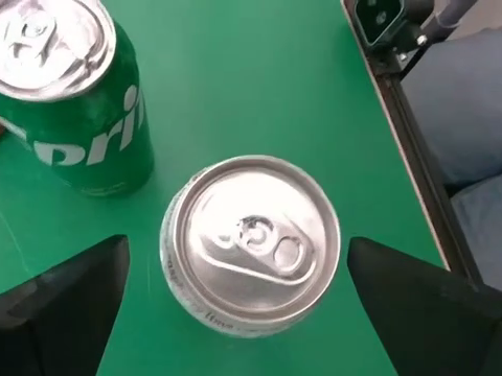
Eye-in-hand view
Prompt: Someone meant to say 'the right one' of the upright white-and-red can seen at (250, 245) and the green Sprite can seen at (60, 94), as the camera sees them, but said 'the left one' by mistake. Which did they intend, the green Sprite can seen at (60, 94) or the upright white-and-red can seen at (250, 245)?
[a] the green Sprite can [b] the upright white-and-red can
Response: b

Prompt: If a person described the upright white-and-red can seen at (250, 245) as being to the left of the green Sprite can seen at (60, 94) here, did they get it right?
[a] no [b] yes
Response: a

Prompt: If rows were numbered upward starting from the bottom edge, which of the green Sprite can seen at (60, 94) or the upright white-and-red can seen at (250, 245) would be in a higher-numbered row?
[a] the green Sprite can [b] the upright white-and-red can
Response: a

